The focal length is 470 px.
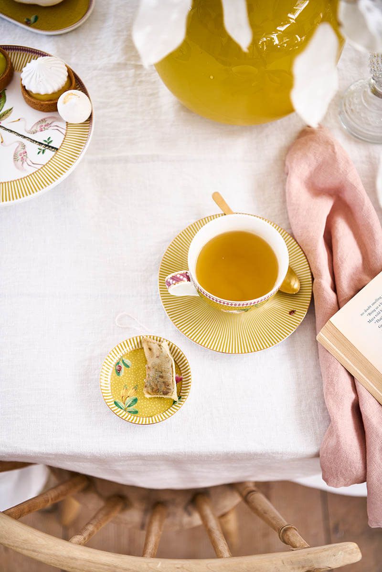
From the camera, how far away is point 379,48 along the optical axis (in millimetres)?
235

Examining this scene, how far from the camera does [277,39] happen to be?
0.48 meters

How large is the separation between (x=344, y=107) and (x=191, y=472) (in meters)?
0.55

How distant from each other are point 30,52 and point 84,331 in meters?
0.40

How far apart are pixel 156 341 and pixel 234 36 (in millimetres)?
358

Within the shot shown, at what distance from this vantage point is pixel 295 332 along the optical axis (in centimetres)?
56

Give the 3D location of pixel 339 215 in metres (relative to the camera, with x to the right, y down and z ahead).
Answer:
(0.19, -0.09, 0.60)

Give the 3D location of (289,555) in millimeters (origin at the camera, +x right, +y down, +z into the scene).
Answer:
(92, 252, 438)

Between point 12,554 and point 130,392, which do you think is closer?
point 130,392

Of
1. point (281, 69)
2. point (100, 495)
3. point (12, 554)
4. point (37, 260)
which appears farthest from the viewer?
point (12, 554)

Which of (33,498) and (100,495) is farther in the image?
(100,495)

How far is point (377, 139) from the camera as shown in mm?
650

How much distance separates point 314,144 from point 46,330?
0.42 m

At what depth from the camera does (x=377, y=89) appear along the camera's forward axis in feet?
2.07

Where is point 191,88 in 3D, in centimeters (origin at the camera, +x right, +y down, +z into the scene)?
(0, -24, 56)

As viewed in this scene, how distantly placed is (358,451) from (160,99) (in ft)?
1.74

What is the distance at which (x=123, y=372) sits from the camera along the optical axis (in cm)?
54

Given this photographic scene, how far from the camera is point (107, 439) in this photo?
0.52 meters

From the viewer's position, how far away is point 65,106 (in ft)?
1.91

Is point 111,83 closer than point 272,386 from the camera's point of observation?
No

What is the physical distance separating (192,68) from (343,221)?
260 millimetres

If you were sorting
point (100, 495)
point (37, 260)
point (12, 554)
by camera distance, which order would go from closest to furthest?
point (37, 260) → point (100, 495) → point (12, 554)

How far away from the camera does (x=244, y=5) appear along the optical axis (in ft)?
0.85
